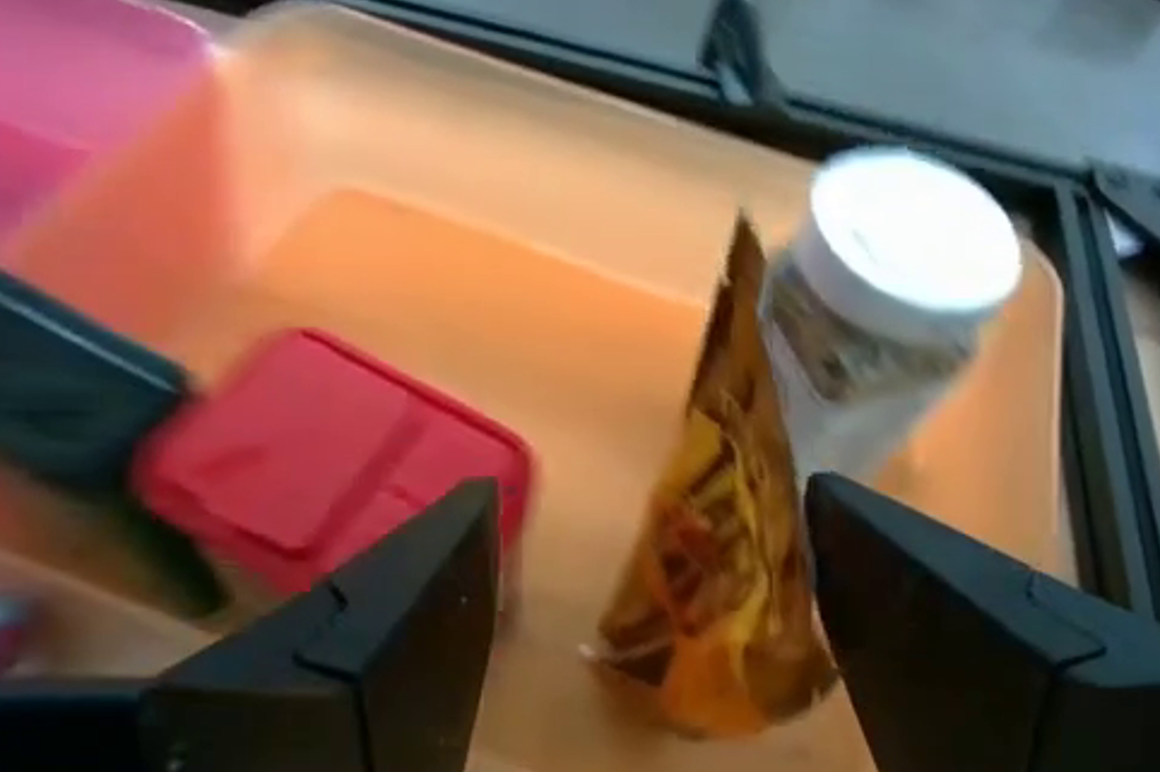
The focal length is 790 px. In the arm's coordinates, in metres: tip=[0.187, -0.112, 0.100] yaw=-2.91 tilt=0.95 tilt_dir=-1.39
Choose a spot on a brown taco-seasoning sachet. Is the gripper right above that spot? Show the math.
Brown taco-seasoning sachet: at (713, 652)
Spot straight below the gripper: (605, 703)
Error right in the image ~ 0.017 m
Error up in the image ~ -0.004 m
Image right, in the arm's axes = (cos(yaw), sin(yaw)) = (cos(-2.91), sin(-2.91)) = (-0.973, -0.230)
Image up, in the arm's axes = (-sin(yaw), cos(yaw)) = (0.230, -0.973)
Move = error right * image right + error up * image up = 0.017 * (-0.973, -0.230) + (-0.004) * (0.230, -0.973) = (-0.017, 0.000) m
New position = tip + move = (0.187, -0.112) + (-0.017, 0.000) = (0.170, -0.112) m
Distance to move = sqrt((-0.017)**2 + 0.000**2) = 0.017 m
Lined up (within 0.02 m)? 0.017 < 0.02, so yes
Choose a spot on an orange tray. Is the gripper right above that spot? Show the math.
Orange tray: at (388, 193)
Spot straight below the gripper: (605, 703)
Error right in the image ~ -0.083 m
Error up in the image ~ 0.182 m
Image right, in the arm's axes = (cos(yaw), sin(yaw)) = (cos(-2.91), sin(-2.91)) = (-0.973, -0.230)
Image up, in the arm's axes = (-sin(yaw), cos(yaw)) = (0.230, -0.973)
Move = error right * image right + error up * image up = -0.083 * (-0.973, -0.230) + 0.182 * (0.230, -0.973) = (0.123, -0.158) m
New position = tip + move = (0.187, -0.112) + (0.123, -0.158) = (0.310, -0.270) m
Distance to move = sqrt(0.123**2 + (-0.158)**2) = 0.200 m
Lined up (within 0.02 m)? 0.200 >= 0.02, so no
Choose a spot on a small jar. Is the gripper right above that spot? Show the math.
Small jar: at (896, 272)
Spot straight below the gripper: (605, 703)
Error right in the image ~ 0.050 m
Error up in the image ~ 0.060 m
Image right, in the arm's axes = (cos(yaw), sin(yaw)) = (cos(-2.91), sin(-2.91)) = (-0.973, -0.230)
Image up, in the arm's axes = (-sin(yaw), cos(yaw)) = (0.230, -0.973)
Move = error right * image right + error up * image up = 0.050 * (-0.973, -0.230) + 0.060 * (0.230, -0.973) = (-0.035, -0.070) m
New position = tip + move = (0.187, -0.112) + (-0.035, -0.070) = (0.152, -0.182) m
Distance to move = sqrt((-0.035)**2 + (-0.070)**2) = 0.078 m
Lined up (within 0.02 m)? 0.078 >= 0.02, so no
